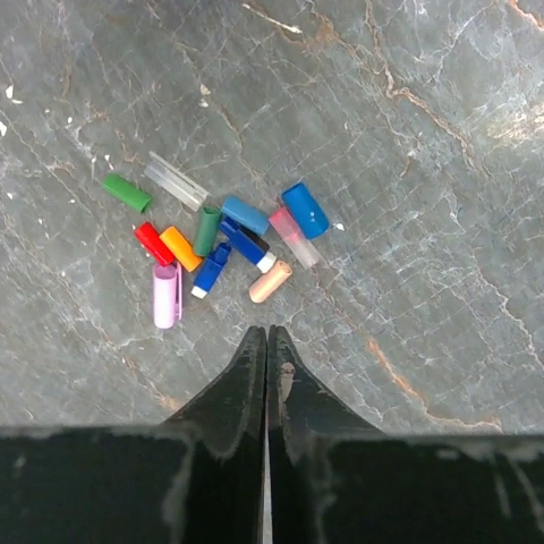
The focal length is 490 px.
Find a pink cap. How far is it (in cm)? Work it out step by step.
Pixel: (168, 274)
Endpoints: (167, 265), (167, 328)
Span in pixels = 328 - 265 = 63 px
Real span ≈ 4.2 cm
Distance from the camera = focal length * real span / span in pixels = 490 * 4.2 / 63 = 32.7 cm
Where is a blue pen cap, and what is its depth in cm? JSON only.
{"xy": [214, 261], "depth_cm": 31.1}
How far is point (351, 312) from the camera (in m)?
0.317
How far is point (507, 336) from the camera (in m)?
0.301
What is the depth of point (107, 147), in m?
0.306
